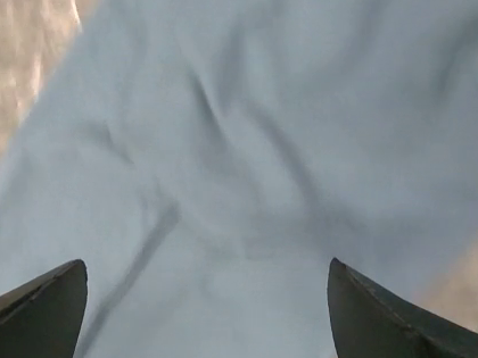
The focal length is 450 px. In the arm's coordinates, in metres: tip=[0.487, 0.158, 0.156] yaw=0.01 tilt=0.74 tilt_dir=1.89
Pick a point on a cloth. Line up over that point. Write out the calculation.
Cloth: at (261, 113)
Spot straight below the gripper: (275, 207)
Error right in the picture ≈ -0.008 m
Error up in the picture ≈ 0.057 m
Picture right, in the arm's axes = (cos(yaw), sin(yaw)) = (cos(0.01), sin(0.01)) = (1.000, 0.010)
Picture up, in the arm's axes = (-sin(yaw), cos(yaw)) = (-0.010, 1.000)
Move = error right · picture right + error up · picture up = -0.008 · (1.000, 0.010) + 0.057 · (-0.010, 1.000) = (-0.009, 0.057) m
New position = tip + move = (0.487, 0.158) + (-0.009, 0.057) = (0.478, 0.215) m
Distance to move = √((-0.009)² + 0.057²) = 0.058 m
Lined up before moving (within 0.02 m)? 0.058 ≥ 0.02, so no
